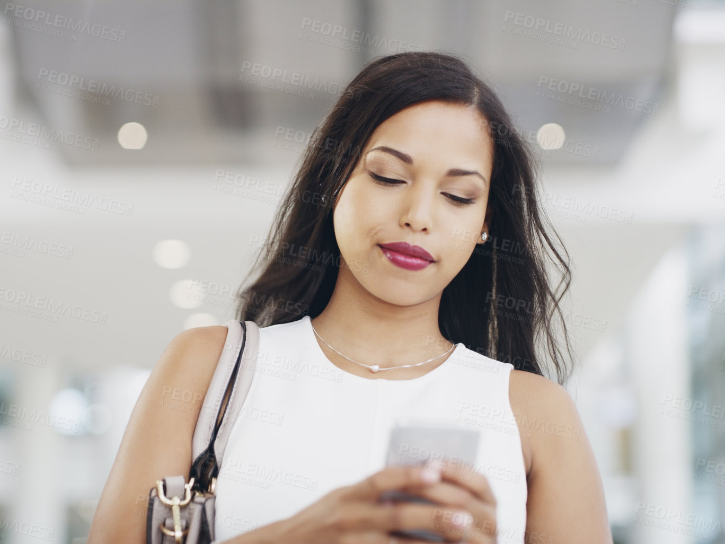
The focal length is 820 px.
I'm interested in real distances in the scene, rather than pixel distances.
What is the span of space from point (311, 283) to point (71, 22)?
465 centimetres

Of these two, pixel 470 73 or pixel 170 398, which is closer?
pixel 170 398

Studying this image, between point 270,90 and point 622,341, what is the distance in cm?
867

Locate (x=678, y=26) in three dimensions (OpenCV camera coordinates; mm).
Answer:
(2298, -1795, 6147)

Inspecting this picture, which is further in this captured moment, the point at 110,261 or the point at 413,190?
the point at 110,261

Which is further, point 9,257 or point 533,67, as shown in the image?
point 9,257

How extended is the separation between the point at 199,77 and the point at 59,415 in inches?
320

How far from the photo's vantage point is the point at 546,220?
2.17 m

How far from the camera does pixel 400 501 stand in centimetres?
125

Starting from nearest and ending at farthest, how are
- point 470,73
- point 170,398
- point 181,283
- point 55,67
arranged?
point 170,398, point 470,73, point 55,67, point 181,283

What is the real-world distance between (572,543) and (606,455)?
14.7m

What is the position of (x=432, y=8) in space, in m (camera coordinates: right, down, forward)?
(0.48, -1.84, 5.76)

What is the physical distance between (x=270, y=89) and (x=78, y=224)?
282cm

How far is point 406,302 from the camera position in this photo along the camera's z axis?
173 cm

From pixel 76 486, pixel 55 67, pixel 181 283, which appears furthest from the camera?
pixel 76 486

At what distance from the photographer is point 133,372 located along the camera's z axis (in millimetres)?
12537

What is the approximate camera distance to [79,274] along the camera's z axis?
9359 mm

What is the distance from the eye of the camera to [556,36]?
604 centimetres

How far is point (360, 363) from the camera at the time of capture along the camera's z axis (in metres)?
1.78

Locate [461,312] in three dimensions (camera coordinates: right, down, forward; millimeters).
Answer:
(246, 99, 2057)

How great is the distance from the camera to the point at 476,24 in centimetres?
594

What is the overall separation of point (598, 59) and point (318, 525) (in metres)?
5.73

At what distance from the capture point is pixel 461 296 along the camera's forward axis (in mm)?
2060
